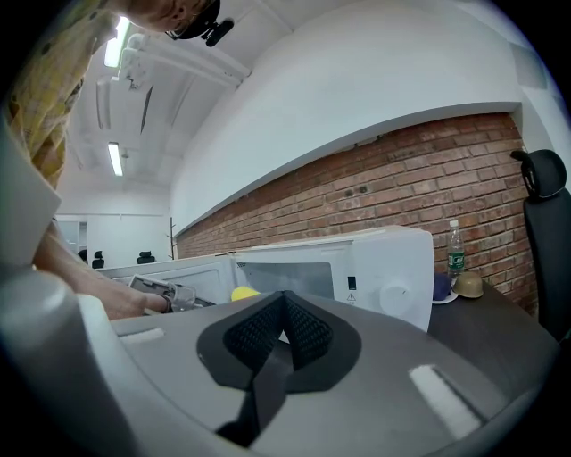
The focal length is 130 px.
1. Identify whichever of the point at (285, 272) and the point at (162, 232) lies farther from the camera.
point at (162, 232)
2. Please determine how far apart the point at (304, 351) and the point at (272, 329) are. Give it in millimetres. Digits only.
28
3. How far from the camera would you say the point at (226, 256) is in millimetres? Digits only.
362
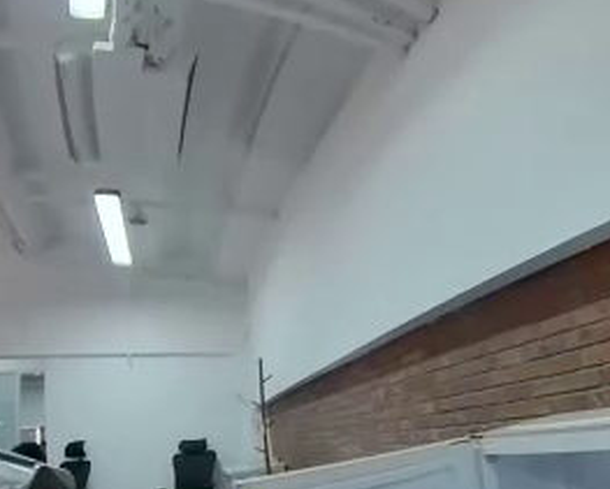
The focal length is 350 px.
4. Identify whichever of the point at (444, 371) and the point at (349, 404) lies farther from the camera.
point at (349, 404)
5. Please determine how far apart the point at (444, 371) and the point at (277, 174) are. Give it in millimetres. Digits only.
2398
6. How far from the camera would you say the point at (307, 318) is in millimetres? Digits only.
2453
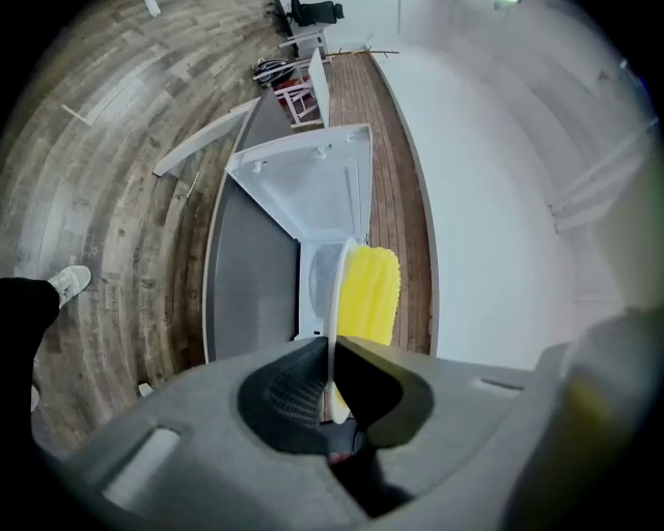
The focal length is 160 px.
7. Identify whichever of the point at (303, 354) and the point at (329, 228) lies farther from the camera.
point at (329, 228)
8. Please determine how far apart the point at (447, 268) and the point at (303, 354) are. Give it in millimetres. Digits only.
954
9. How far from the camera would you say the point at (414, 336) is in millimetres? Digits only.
862
